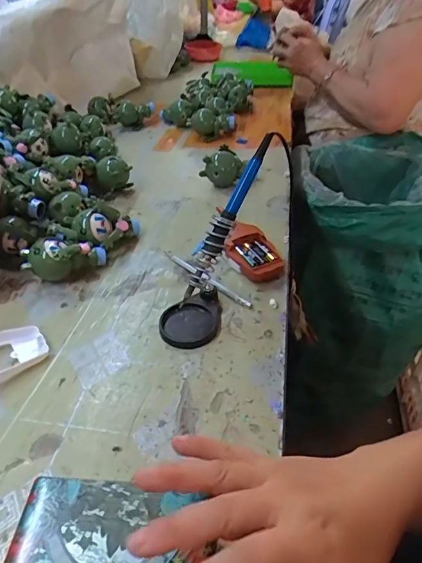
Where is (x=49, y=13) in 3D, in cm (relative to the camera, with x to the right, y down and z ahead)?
(-34.6, -57.6, 89.2)

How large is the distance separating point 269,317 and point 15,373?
287 millimetres

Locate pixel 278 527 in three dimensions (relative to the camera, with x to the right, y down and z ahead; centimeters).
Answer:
(3.3, 12.2, 20.6)

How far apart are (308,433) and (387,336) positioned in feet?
1.317

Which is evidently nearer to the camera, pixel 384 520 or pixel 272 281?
pixel 384 520

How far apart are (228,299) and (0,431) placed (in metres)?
0.283

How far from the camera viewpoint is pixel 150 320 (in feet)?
1.637

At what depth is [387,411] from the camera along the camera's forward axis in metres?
1.115

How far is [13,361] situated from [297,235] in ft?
1.833

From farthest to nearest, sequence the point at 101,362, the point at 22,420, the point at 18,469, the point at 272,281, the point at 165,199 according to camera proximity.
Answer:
the point at 165,199
the point at 272,281
the point at 101,362
the point at 22,420
the point at 18,469

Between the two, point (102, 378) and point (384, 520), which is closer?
point (384, 520)

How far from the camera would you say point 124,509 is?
0.249 meters

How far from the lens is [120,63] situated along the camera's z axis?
118.0cm

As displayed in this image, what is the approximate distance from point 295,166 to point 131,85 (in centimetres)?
64.8

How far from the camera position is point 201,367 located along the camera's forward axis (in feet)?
1.461

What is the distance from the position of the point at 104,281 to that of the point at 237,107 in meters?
0.694

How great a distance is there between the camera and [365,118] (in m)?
0.972

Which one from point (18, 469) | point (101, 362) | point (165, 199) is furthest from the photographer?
point (165, 199)

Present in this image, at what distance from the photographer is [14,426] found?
396 millimetres

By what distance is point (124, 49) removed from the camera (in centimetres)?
118.6

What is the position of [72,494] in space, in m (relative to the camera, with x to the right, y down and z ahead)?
(-0.085, 0.131, 0.256)

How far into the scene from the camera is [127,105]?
98.2 centimetres

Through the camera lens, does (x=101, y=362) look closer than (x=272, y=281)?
Yes
